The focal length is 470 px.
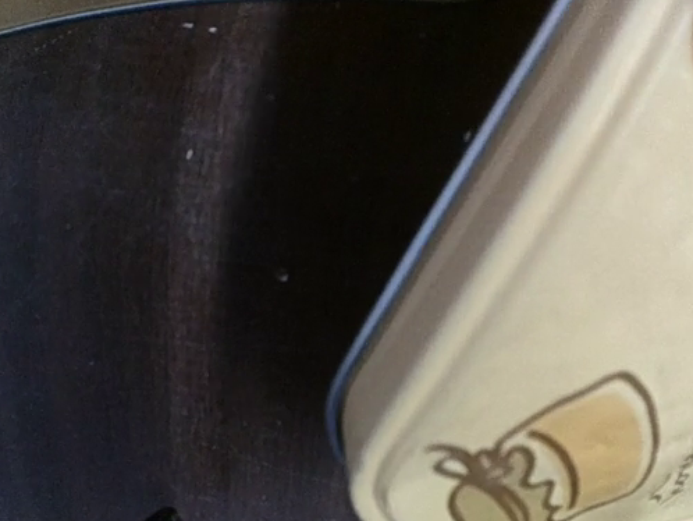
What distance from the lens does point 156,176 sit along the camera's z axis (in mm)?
93

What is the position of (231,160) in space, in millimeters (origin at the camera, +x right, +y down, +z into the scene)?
(-24, -21, 93)

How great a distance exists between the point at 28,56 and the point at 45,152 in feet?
0.08

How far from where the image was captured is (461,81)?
0.303 feet

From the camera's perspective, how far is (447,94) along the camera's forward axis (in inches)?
3.65

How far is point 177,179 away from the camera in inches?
3.68

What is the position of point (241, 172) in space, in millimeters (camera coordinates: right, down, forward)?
(-22, -18, 94)

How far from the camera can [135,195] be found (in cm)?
9.3

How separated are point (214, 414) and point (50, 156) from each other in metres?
0.07

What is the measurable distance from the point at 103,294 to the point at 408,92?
0.08 meters

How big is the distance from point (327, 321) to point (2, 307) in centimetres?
8.2

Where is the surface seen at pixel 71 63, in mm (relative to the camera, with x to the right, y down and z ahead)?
(-63, -46, 89)

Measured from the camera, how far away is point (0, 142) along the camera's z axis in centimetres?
9.0

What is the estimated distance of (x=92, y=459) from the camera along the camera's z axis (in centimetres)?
10.1

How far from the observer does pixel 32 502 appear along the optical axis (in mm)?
102

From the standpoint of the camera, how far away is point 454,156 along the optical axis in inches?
3.72

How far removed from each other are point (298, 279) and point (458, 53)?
0.193ft
